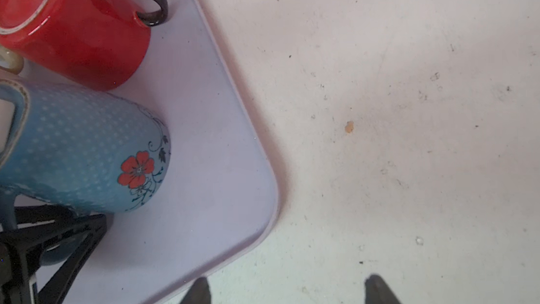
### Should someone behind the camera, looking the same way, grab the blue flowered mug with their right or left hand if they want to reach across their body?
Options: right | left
right

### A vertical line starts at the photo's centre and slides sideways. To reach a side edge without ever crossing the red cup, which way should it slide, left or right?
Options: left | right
right

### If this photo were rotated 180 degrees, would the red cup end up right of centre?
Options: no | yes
yes

